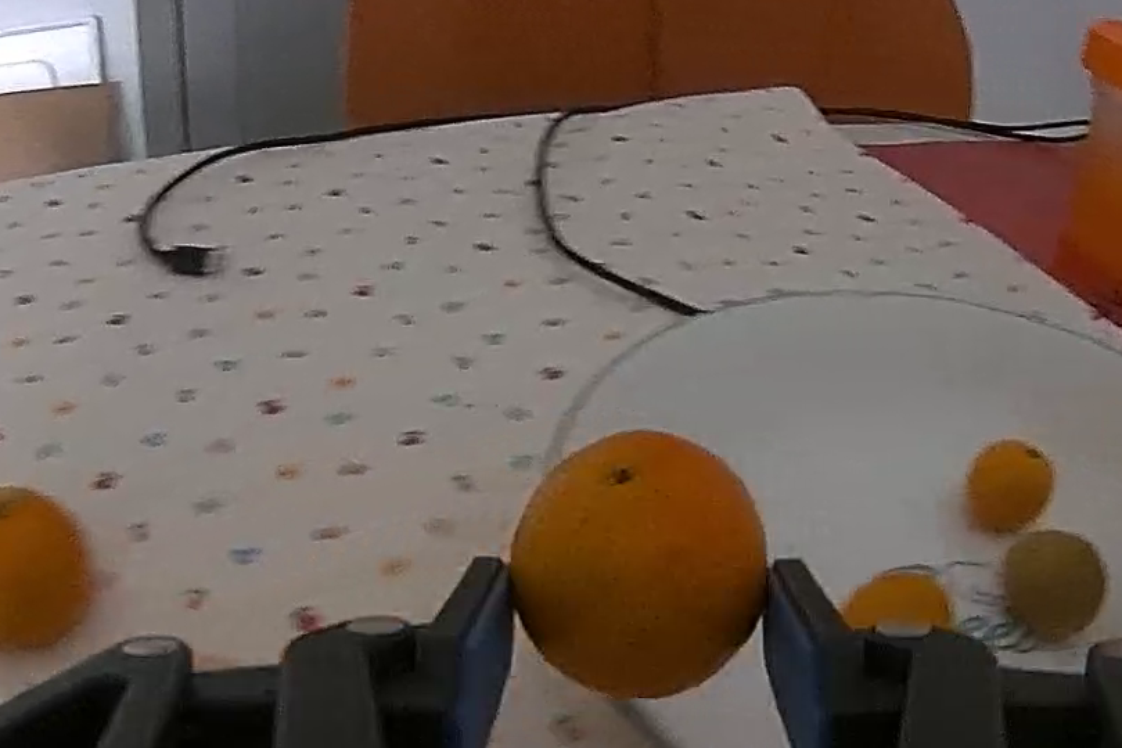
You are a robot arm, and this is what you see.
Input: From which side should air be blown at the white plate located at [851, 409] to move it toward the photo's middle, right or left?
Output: Right.
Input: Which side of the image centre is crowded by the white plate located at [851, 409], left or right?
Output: Right.
